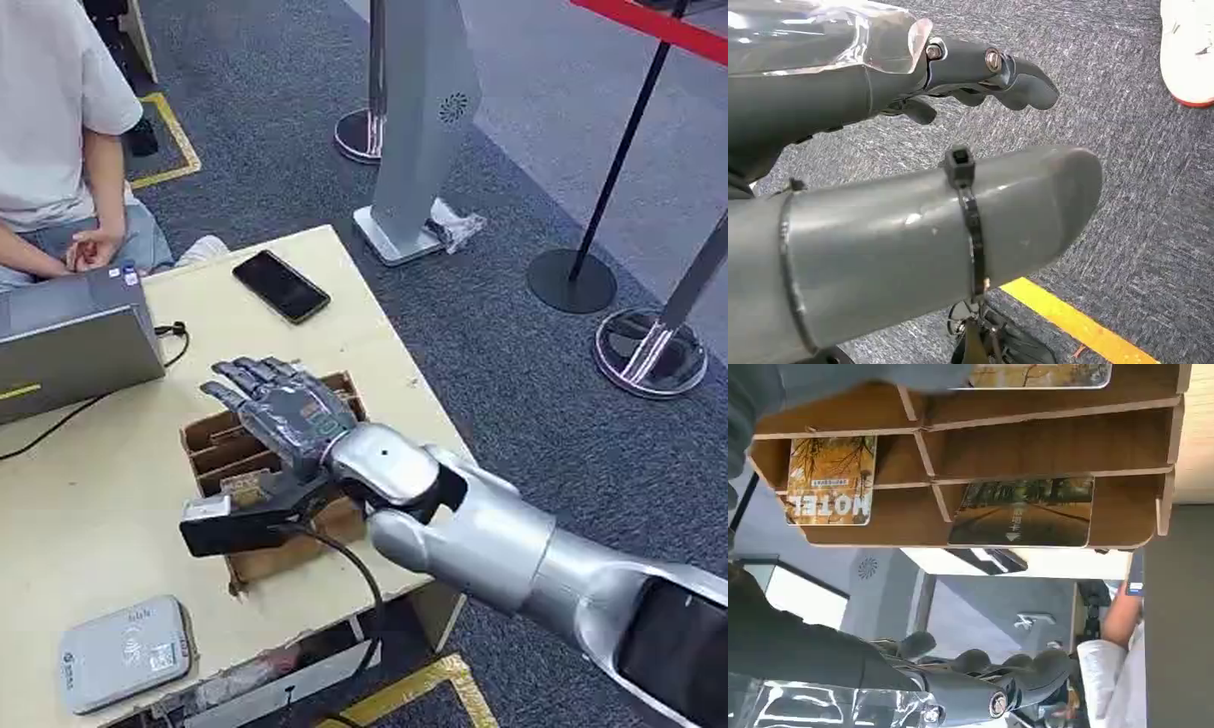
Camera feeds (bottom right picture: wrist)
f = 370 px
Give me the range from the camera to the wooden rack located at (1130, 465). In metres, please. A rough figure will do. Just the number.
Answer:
0.14
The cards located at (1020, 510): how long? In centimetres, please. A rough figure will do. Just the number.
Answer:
5
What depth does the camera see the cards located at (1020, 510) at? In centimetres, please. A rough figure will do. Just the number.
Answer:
14
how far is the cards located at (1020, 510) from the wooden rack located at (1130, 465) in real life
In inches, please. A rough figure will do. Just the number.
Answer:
2
